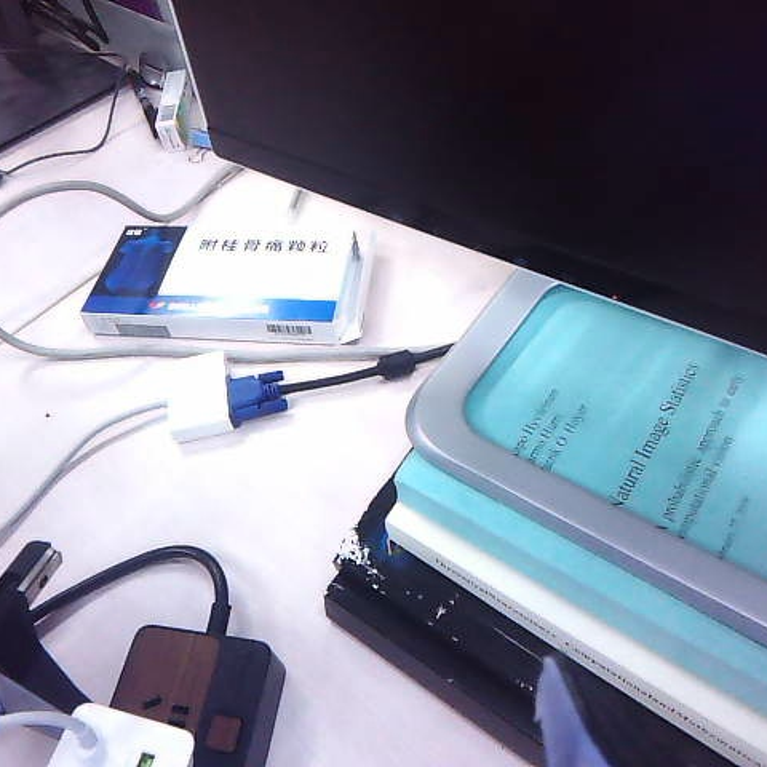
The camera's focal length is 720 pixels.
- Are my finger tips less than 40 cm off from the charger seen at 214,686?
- yep
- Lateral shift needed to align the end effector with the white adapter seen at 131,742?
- left 6.3 cm
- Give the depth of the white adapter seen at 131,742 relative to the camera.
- roughly 25.1 cm
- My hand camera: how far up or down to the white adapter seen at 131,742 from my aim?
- down 15.6 cm
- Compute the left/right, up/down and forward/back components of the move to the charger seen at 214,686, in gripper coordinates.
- left 5.1 cm, down 22.0 cm, forward 15.4 cm
